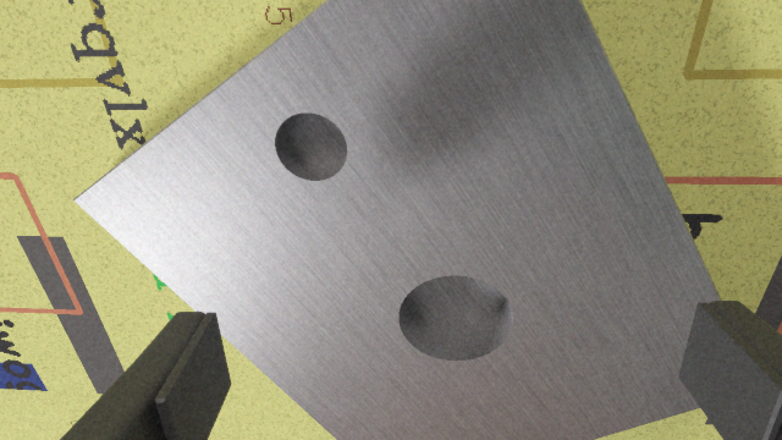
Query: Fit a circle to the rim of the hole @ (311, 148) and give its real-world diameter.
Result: 0.019 m
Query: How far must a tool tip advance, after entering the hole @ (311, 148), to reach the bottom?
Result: 0.010 m
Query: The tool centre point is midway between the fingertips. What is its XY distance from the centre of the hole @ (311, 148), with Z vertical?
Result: 0.051 m
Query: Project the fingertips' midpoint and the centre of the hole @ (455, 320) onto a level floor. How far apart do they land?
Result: 0.023 m
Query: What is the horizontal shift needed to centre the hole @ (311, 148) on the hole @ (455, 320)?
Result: 0.069 m
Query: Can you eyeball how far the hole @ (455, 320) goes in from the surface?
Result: 0.016 m
